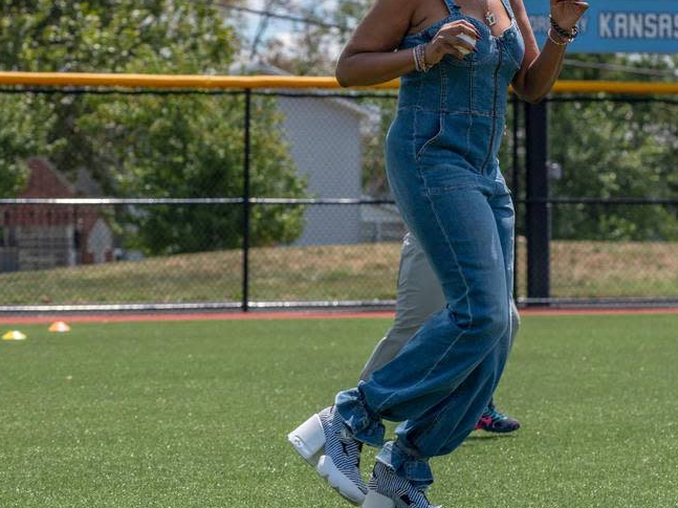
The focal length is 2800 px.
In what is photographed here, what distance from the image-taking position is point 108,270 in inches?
1696

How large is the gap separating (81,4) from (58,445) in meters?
47.0

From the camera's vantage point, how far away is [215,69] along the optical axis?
206ft

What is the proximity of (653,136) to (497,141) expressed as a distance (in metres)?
62.1

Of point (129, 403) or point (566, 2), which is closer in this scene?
point (566, 2)

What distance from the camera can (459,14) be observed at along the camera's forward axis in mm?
8375

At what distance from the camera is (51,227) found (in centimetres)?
5689

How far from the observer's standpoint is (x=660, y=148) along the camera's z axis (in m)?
65.8

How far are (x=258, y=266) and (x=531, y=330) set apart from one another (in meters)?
21.0

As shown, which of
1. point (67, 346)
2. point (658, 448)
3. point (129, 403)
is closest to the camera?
point (658, 448)

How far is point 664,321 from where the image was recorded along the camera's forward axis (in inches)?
1050

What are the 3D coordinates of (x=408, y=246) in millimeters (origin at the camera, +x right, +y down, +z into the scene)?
(271, -29, 10944)

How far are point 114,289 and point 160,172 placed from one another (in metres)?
5.04

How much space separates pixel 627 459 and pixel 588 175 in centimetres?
5011

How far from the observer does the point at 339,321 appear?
2668 cm

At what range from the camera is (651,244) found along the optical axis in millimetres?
51833

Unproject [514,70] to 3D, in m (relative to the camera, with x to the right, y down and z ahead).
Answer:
(0.54, -0.57, 8.63)

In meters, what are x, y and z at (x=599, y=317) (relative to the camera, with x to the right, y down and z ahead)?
(2.58, 0.63, 27.61)

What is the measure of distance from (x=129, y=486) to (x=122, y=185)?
3675 centimetres

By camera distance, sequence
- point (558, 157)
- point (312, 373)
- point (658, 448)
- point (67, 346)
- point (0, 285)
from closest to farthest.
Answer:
point (658, 448) → point (312, 373) → point (67, 346) → point (0, 285) → point (558, 157)

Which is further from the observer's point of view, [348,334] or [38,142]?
[38,142]

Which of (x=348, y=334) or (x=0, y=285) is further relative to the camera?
(x=0, y=285)

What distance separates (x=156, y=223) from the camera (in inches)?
1743
